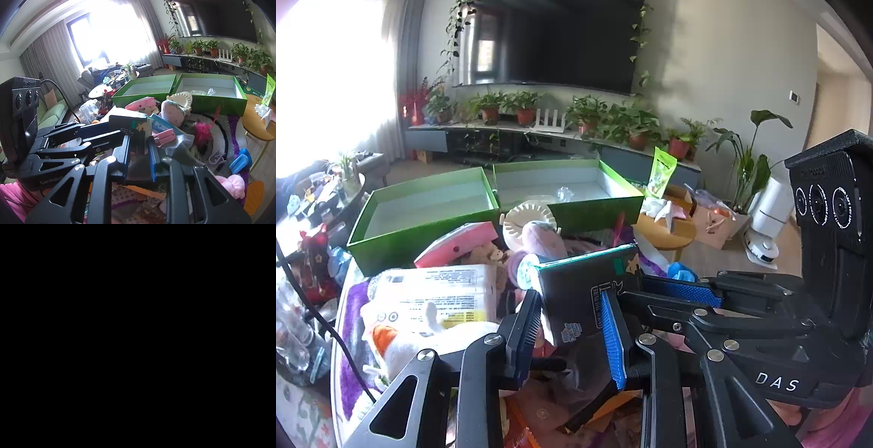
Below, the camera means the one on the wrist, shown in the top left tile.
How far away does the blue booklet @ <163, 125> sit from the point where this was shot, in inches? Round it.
8 in.
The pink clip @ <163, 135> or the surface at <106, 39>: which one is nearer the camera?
The pink clip @ <163, 135>.
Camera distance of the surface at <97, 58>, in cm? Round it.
225 cm.
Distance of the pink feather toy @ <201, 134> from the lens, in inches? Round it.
8 in.
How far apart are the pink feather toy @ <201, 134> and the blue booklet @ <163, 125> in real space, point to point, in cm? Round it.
9 cm.
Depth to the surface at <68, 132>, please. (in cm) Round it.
13 cm.
